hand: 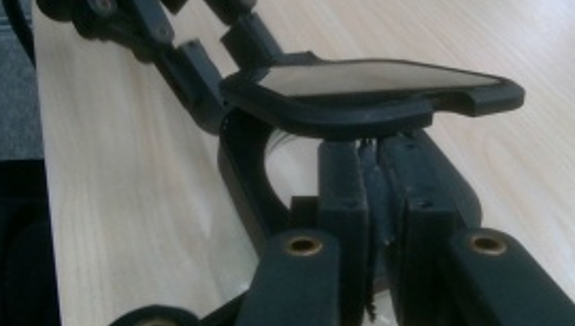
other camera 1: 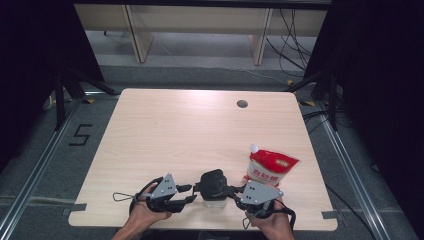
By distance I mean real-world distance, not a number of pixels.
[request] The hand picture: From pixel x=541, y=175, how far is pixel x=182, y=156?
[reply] roughly 21.9 centimetres
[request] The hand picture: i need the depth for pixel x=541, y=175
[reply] roughly 28.2 centimetres
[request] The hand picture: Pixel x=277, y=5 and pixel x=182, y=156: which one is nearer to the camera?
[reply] pixel x=182, y=156
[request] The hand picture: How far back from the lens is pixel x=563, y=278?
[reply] roughly 23.5 centimetres
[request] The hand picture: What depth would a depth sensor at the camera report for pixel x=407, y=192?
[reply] roughly 7.9 centimetres
